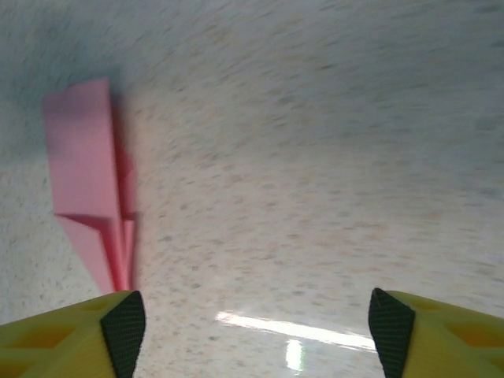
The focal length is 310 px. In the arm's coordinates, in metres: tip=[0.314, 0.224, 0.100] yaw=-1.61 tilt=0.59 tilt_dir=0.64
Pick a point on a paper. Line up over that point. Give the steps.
Paper: pixel (93, 179)
Where the gripper would land: (318, 250)
Offset right in the image ≈ -0.178 m
Offset up in the image ≈ 0.044 m
Image right, in the arm's axes = (cos(yaw), sin(yaw)) = (cos(-1.61), sin(-1.61)) = (-0.039, -0.999)
Image up, in the arm's axes = (-sin(yaw), cos(yaw)) = (0.999, -0.039)
Move = offset right * image right + offset up * image up = -0.178 * (-0.039, -0.999) + 0.044 * (0.999, -0.039) = (0.051, 0.176) m
New position = tip + move = (0.314, 0.224) + (0.051, 0.176) = (0.365, 0.400) m
Length of the move = sqrt(0.051^2 + 0.176^2) = 0.183 m
Lined up already (within 0.02 m)? 0.183 >= 0.02, so no
